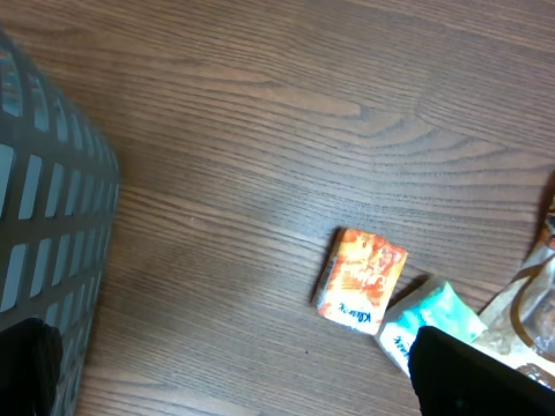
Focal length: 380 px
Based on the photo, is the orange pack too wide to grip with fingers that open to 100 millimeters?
No
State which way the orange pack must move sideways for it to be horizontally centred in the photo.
Left
